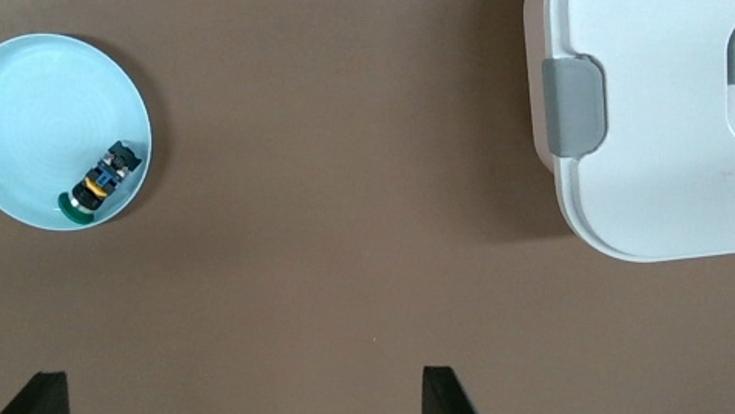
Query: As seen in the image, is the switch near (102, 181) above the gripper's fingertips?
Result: yes
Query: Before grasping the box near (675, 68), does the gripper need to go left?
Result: no
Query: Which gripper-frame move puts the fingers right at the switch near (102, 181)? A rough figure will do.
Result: 16 cm to the left, 0 cm up and 37 cm forward
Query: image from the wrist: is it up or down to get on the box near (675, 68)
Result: up
